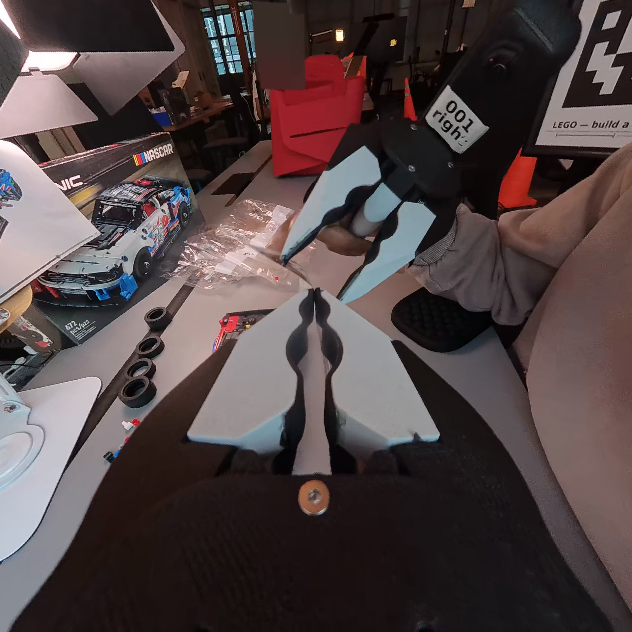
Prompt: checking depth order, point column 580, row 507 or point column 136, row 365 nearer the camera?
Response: point column 580, row 507

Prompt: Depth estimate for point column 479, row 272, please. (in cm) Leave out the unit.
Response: 32.5

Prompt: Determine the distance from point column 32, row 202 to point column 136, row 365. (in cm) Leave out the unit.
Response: 27.2

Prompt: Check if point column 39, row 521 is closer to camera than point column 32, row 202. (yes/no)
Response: Yes.

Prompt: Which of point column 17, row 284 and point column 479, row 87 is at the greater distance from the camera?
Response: point column 17, row 284

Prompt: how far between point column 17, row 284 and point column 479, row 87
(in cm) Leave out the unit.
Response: 51.6

